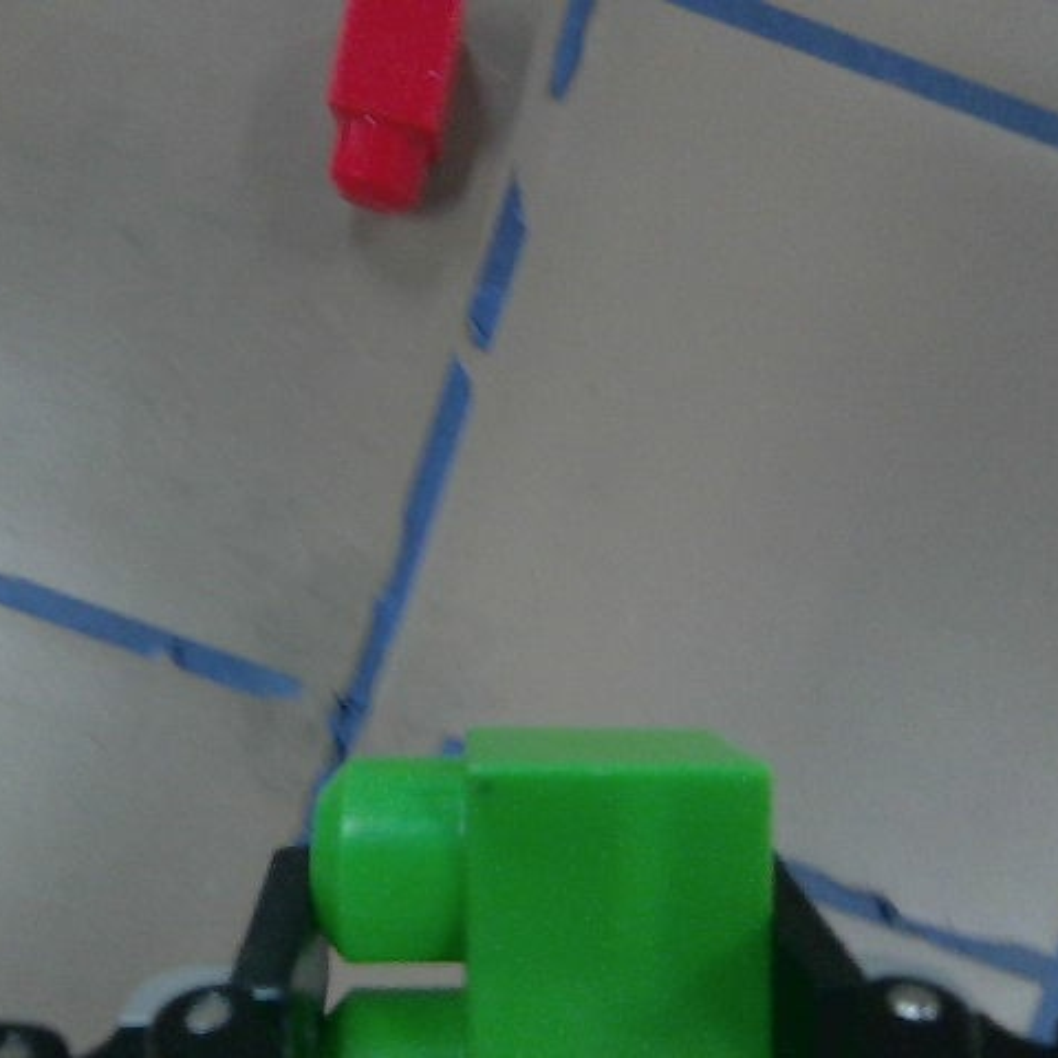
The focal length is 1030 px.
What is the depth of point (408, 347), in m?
0.315
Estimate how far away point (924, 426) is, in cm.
31.5
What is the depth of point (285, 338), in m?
0.315
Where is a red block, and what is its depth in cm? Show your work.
Position in the image: (395, 60)
Endpoints: (332, 88), (447, 110)
Apparent span = sqrt((447 - 332)**2 + (110 - 88)**2) = 117 px
Physical span ~ 3.2 cm
Depth = focal length * physical span / apparent span = 1030 * 3.2 / 117 = 28.2 cm
